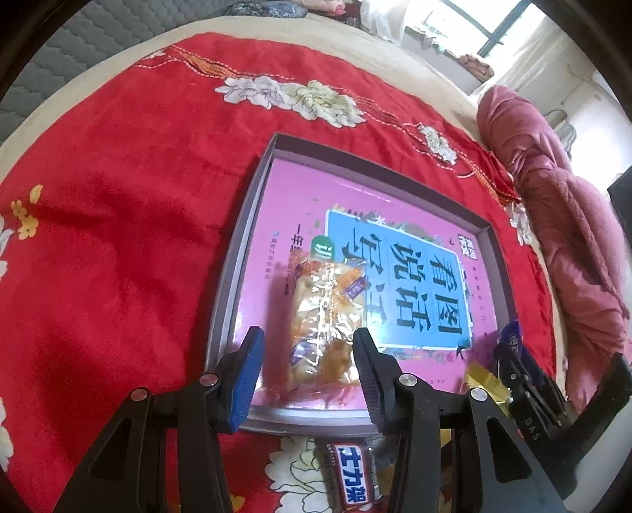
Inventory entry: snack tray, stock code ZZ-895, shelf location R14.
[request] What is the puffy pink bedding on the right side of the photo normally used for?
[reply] It is normally used to keep a person warm while they sleep.
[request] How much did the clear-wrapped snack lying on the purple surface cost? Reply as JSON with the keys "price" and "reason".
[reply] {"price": null, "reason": "The photo shows no price for the snack, so its cost can't be told."}
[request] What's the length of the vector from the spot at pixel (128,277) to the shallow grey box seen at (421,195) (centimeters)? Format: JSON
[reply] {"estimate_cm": 28.7}
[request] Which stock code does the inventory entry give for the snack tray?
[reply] The stock code for the snack tray is ZZ-895.
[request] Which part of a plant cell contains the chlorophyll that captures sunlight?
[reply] Chlorophyll is found in the chloroplasts.
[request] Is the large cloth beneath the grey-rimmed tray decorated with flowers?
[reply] Yes, the cloth has flower decorations on it.
